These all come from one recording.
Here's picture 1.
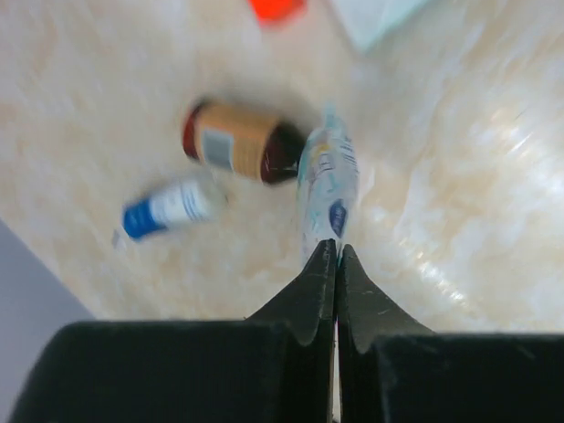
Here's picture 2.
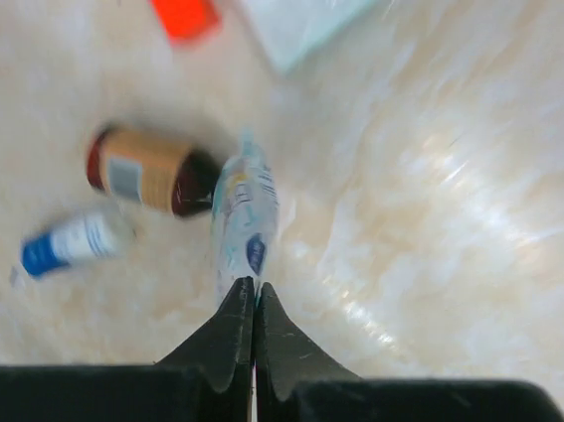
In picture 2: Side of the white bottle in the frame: left.
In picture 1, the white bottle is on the left.
